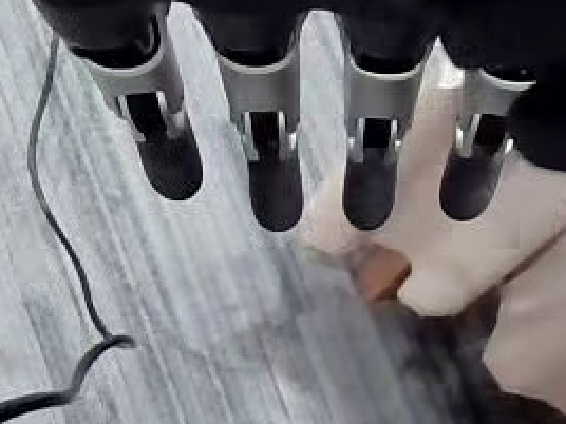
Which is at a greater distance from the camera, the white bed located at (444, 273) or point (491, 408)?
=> point (491, 408)
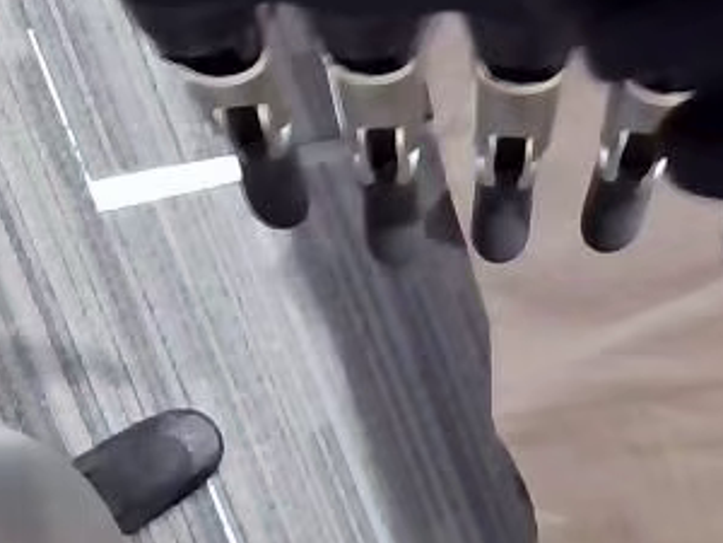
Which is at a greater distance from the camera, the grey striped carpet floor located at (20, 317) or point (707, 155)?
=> the grey striped carpet floor located at (20, 317)
